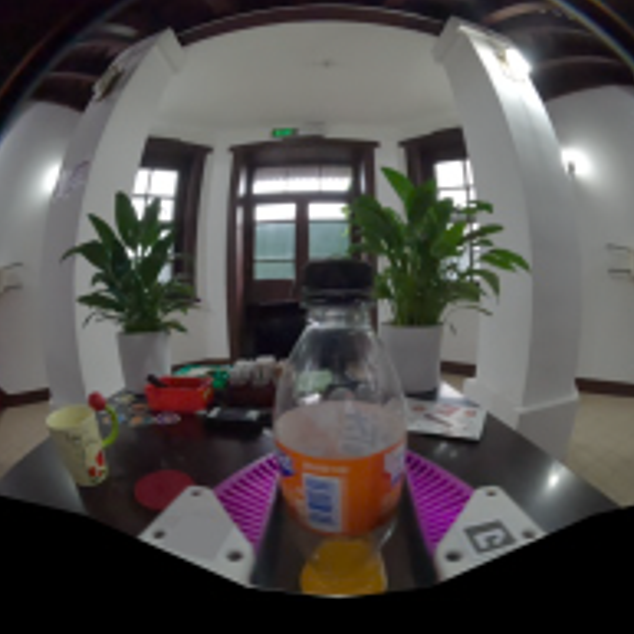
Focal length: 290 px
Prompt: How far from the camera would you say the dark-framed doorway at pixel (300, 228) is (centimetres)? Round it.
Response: ~376 cm

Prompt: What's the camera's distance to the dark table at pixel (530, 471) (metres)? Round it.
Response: ~0.26 m

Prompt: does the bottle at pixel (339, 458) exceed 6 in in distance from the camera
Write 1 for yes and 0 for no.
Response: 0

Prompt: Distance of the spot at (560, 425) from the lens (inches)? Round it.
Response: ~38 in

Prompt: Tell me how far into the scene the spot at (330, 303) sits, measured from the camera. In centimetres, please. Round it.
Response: ~10 cm

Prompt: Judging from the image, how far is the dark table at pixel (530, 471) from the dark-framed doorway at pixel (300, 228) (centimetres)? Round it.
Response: ~380 cm

